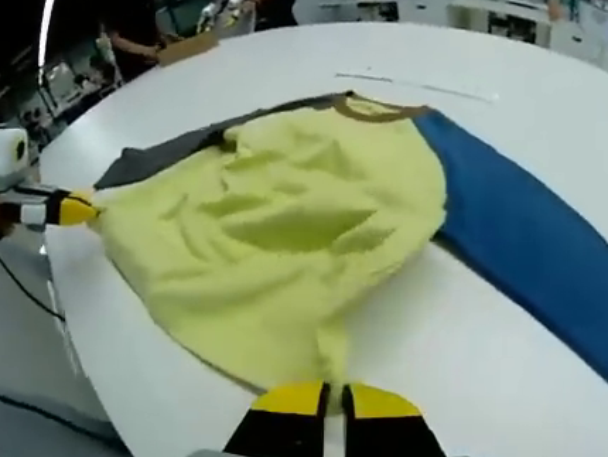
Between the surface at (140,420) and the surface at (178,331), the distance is 0.078 meters.
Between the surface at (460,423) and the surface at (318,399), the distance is 0.102 meters.
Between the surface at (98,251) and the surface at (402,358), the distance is 0.357 meters.
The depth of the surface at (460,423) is 0.123 meters.
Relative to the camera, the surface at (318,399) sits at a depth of 0.087 meters.
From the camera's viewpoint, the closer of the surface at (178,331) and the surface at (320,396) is the surface at (320,396).
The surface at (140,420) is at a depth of 0.162 meters.
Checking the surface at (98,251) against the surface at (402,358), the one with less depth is the surface at (402,358).
